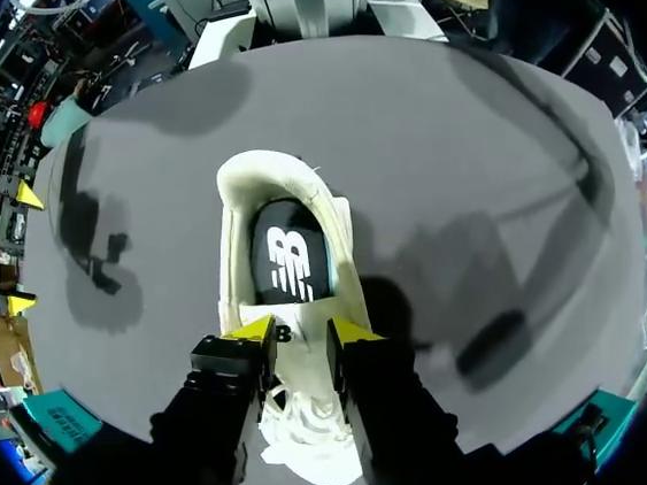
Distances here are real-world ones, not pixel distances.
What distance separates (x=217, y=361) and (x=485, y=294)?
235 mm

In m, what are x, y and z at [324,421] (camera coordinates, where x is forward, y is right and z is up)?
(0.135, 0.002, -0.123)

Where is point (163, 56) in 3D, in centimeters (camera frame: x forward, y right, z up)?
(126.9, -135.3, 156.7)

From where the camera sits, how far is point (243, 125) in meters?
0.242

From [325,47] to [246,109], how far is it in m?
0.142

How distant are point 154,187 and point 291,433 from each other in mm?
297

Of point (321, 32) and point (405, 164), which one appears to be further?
point (321, 32)

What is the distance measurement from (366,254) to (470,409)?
0.217 meters

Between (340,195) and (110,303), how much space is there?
33.1cm

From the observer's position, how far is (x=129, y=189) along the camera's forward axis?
0.810 ft

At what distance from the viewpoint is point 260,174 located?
11.2 cm

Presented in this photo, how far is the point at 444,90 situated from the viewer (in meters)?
0.228

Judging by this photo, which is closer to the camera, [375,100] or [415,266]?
[415,266]

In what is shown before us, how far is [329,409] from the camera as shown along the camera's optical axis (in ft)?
0.450

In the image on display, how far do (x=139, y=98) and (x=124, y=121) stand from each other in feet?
0.158

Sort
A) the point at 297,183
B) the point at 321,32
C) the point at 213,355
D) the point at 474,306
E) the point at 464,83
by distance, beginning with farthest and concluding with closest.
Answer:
the point at 321,32
the point at 464,83
the point at 474,306
the point at 297,183
the point at 213,355

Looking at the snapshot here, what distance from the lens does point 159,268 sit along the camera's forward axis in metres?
0.229

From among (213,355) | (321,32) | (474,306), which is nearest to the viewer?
(213,355)

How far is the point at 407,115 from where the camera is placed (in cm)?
22.8

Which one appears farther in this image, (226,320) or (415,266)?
(415,266)

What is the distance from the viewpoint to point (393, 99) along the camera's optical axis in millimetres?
232

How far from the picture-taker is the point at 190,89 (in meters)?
0.260

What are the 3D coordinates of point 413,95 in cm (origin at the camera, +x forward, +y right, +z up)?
(23.0, 10.6, 16.7)
